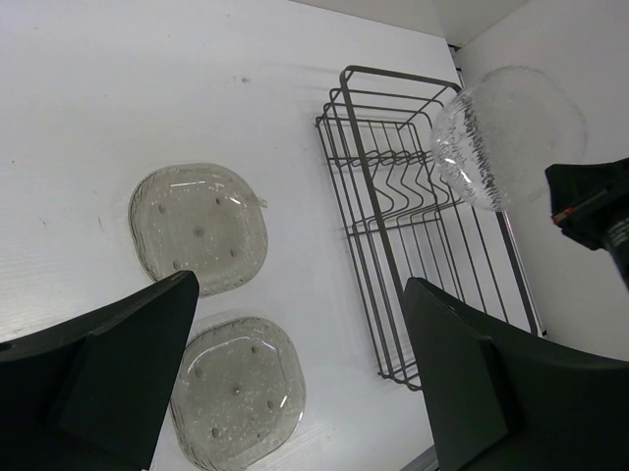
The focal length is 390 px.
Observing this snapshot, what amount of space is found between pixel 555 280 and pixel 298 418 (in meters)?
0.651

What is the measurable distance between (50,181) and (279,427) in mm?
340

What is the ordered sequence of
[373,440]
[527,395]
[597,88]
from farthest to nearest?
[597,88] > [373,440] > [527,395]

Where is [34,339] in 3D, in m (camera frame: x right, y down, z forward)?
(-0.060, 0.022, 0.082)

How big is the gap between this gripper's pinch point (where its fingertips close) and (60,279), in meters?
0.295

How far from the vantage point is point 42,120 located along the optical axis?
14.34 inches

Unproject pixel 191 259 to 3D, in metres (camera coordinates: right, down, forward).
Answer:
(-0.132, 0.022, 0.413)

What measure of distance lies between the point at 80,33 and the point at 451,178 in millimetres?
433

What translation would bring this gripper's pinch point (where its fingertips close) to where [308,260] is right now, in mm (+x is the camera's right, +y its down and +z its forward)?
(-2, 11, 346)

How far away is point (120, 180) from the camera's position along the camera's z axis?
0.391 meters

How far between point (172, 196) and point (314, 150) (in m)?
0.215

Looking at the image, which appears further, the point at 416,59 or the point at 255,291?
the point at 416,59

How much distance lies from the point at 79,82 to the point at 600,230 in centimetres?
51.0

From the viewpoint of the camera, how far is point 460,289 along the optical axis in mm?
642

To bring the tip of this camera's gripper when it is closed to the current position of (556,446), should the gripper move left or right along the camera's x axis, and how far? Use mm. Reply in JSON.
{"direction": "right", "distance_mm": 45}

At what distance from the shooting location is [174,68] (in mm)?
454

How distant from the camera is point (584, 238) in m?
0.344

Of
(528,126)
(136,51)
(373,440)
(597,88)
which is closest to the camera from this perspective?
(528,126)

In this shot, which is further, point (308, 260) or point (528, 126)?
point (308, 260)

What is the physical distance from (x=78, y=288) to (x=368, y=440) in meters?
0.375

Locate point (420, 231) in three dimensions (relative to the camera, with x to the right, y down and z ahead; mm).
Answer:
(171, -13, 626)

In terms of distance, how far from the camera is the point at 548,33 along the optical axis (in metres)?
0.745

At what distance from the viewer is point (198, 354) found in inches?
15.43

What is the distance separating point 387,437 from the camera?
499mm

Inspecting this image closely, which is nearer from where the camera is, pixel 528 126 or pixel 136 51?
pixel 528 126

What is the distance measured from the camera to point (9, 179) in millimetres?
339

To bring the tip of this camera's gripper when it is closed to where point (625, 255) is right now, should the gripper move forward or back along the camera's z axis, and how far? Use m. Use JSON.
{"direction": "forward", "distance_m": 0.142}
